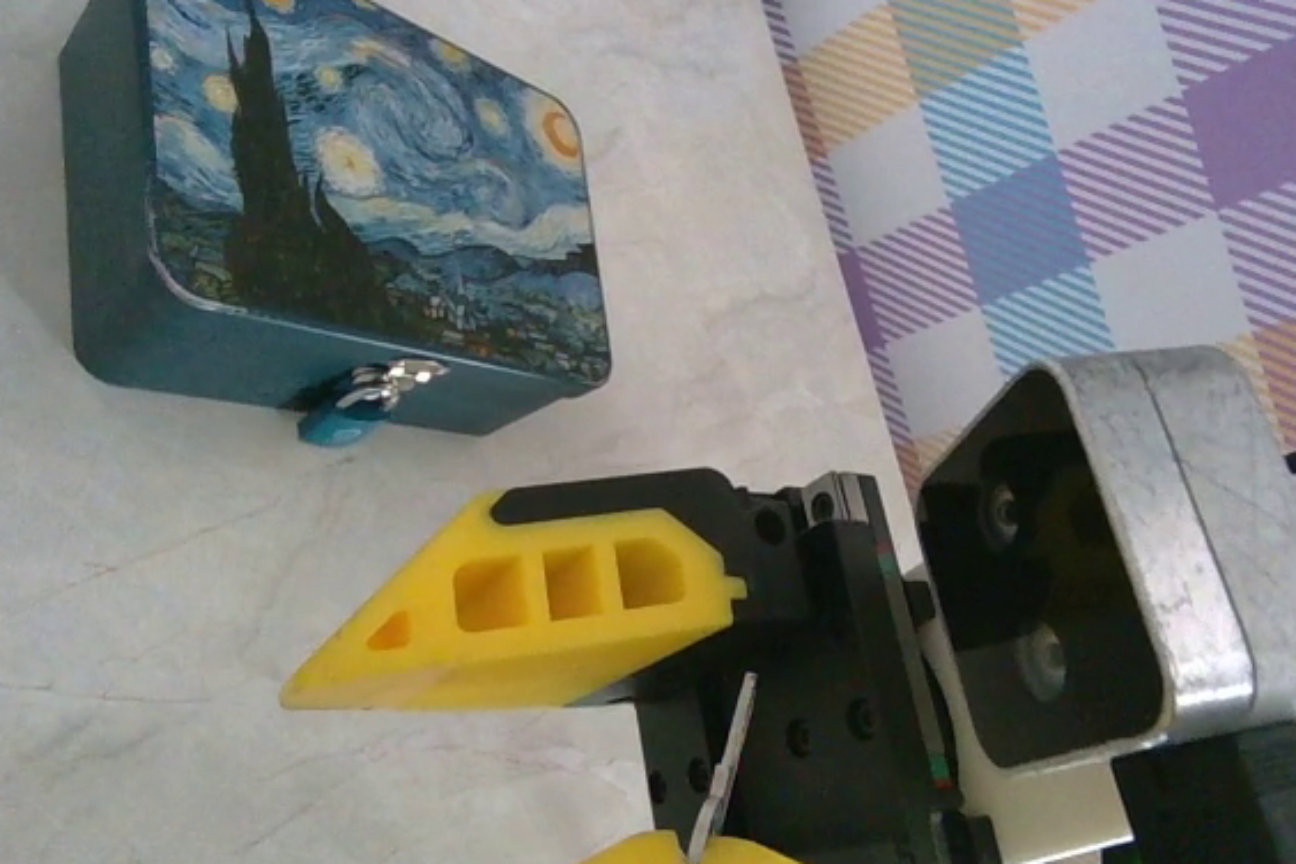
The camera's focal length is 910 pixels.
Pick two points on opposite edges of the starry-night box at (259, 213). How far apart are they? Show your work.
Physical span ≈ 18.2 cm
Edge pixels: (67, 213), (589, 213)
Apparent span = 589 - 67 = 522 px
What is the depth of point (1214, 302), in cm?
64.1
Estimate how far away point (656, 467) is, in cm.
49.3
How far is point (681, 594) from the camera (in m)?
0.135
